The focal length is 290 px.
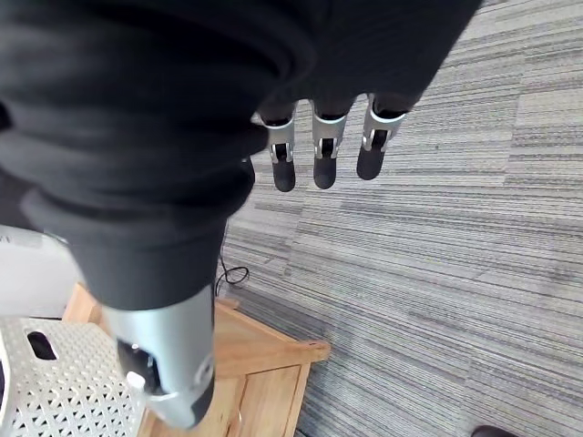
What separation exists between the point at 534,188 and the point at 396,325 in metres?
0.333

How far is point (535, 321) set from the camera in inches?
17.63

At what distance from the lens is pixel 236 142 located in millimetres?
53

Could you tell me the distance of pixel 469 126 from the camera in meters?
0.554

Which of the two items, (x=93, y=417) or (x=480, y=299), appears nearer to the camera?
(x=93, y=417)

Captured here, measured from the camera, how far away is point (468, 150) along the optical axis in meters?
0.547

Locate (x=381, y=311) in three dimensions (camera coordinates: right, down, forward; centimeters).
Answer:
(21.1, 16.2, 58.7)

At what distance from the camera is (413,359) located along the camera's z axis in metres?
0.538

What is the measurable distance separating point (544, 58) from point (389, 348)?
592 mm

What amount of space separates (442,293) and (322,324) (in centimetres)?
25.8

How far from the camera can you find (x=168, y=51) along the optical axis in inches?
1.55

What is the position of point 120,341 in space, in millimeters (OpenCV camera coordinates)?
(-36, 25, 67)

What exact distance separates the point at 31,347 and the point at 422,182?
67.6 centimetres

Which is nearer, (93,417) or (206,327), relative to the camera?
(206,327)

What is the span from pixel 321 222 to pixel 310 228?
0.034 metres

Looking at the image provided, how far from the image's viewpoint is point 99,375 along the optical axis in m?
0.338

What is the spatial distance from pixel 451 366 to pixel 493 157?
37.8 cm

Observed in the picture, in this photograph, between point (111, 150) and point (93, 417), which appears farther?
point (93, 417)

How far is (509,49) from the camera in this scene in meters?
0.534

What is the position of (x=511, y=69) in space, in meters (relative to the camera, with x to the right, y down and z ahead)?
(0.430, -0.300, 0.526)

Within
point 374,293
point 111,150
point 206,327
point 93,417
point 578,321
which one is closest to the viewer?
point 111,150

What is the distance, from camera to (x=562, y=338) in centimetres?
42.5

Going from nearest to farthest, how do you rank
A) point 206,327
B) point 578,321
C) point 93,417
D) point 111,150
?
1. point 111,150
2. point 206,327
3. point 93,417
4. point 578,321
